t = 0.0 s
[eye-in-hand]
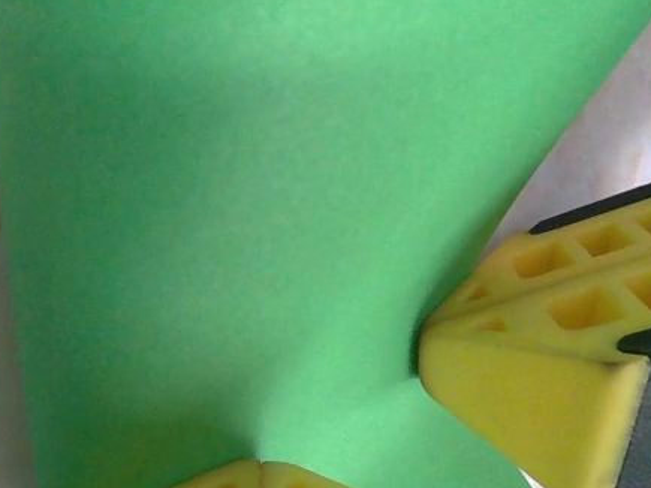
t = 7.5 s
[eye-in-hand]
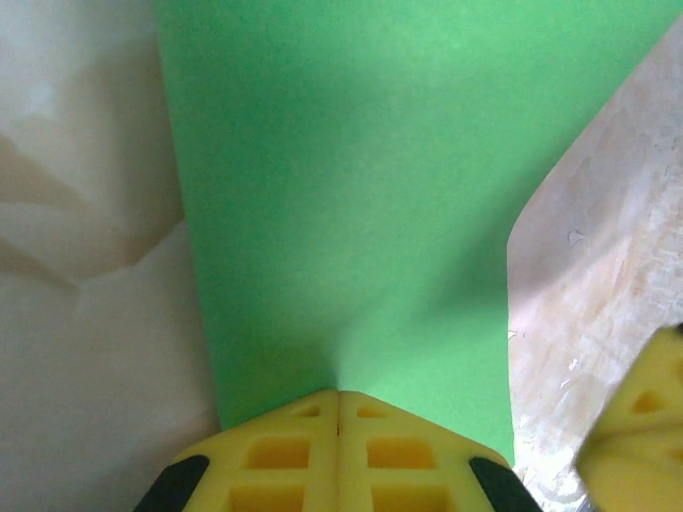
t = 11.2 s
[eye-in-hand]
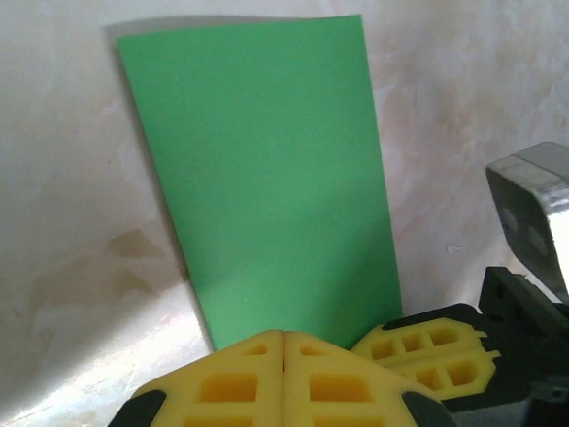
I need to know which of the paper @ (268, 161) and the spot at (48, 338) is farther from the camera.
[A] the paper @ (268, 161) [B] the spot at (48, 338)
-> A
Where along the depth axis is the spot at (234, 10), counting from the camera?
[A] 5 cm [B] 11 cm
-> B
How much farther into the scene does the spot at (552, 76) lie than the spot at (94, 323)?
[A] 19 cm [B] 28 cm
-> A
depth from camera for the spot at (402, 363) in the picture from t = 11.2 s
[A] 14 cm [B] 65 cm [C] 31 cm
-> A
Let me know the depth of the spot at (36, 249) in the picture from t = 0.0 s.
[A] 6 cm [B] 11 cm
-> A
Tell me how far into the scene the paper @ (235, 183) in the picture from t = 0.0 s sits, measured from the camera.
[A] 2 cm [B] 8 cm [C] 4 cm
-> B
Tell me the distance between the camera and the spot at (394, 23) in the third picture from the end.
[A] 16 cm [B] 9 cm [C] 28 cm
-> B
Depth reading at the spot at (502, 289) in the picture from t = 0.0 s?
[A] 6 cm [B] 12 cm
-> B
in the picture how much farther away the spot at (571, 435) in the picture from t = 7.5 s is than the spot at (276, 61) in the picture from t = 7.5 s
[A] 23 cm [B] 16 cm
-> B
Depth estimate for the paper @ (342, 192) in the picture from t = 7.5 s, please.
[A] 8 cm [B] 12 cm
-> A
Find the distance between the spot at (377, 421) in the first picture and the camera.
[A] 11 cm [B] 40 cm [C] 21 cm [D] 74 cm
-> A
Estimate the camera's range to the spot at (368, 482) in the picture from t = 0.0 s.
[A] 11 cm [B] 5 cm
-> A
